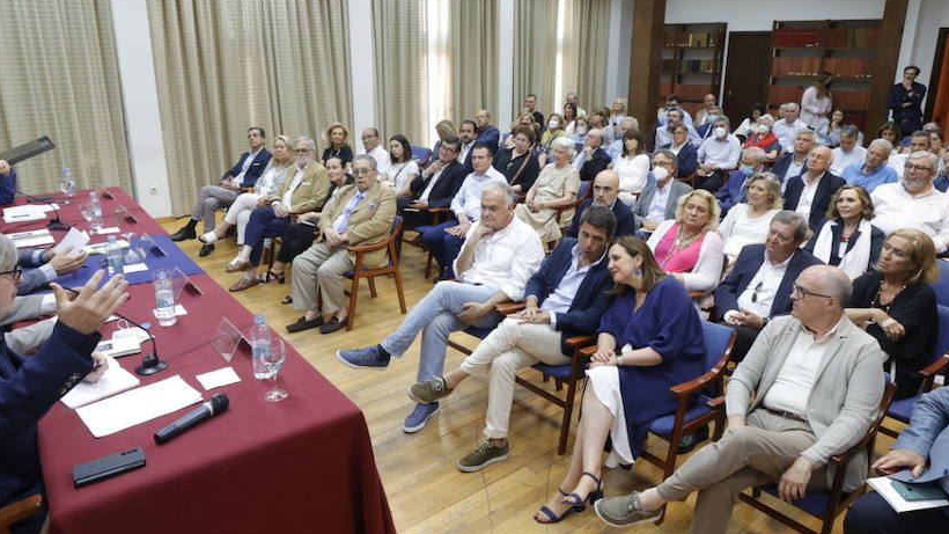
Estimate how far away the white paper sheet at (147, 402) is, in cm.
194.1
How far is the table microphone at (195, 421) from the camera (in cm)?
185.0
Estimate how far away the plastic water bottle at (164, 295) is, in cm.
267.0
